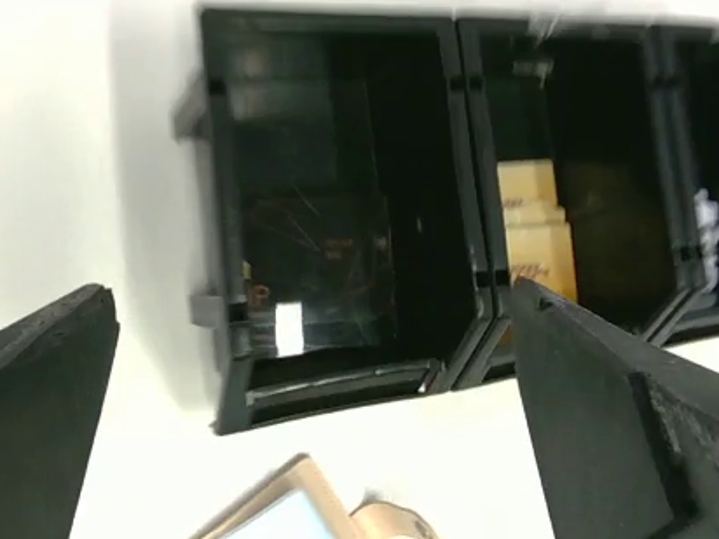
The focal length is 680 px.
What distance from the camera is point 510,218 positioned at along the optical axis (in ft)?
1.331

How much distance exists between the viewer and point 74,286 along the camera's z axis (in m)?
0.311

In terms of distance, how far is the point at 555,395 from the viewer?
12.5 cm

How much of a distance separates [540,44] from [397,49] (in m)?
0.079

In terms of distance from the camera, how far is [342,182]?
36.5 cm

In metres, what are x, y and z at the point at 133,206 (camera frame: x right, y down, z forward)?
(-0.110, -0.030, 0.323)

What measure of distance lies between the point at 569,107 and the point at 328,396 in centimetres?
22.6

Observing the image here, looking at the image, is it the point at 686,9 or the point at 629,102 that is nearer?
the point at 629,102

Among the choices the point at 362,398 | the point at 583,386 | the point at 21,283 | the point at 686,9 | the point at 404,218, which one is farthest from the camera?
the point at 686,9

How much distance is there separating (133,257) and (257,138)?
0.087 metres

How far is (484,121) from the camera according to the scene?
1.035 feet

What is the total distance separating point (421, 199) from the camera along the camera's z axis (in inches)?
13.49

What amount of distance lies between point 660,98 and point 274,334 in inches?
9.23

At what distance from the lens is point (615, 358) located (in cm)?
10.3

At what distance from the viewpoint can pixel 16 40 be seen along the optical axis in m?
0.304

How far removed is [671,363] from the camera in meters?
0.101

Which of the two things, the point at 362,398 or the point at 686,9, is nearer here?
the point at 362,398

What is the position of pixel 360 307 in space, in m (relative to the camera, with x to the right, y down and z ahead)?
(0.000, 0.020, 0.362)

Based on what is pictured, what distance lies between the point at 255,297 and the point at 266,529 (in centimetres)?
11.4

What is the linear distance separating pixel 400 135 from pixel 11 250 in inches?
7.76

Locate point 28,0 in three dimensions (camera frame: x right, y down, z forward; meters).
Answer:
(-0.159, -0.129, 0.306)

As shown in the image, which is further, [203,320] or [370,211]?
[370,211]

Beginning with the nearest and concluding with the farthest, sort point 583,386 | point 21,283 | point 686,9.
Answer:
point 583,386 < point 21,283 < point 686,9
